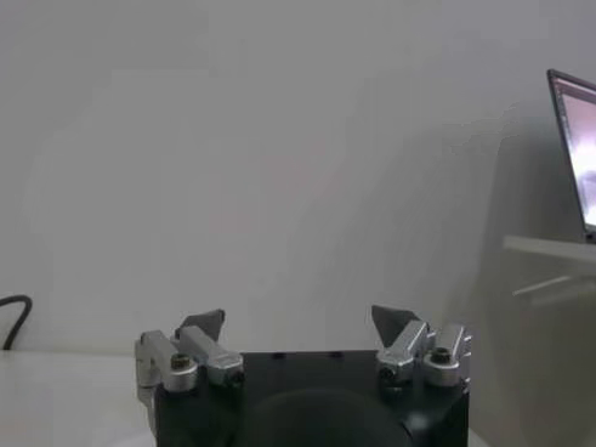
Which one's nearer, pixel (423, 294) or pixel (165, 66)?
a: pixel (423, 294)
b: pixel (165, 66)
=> b: pixel (165, 66)
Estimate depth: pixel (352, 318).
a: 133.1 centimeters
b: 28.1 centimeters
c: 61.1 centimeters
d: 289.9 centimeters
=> c: 61.1 centimeters
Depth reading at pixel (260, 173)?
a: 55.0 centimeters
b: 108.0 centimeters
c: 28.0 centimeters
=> a: 55.0 centimeters
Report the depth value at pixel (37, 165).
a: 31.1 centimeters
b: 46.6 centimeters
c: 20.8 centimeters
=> b: 46.6 centimeters
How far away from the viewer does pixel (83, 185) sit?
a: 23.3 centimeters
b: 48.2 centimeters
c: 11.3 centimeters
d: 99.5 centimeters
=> b: 48.2 centimeters
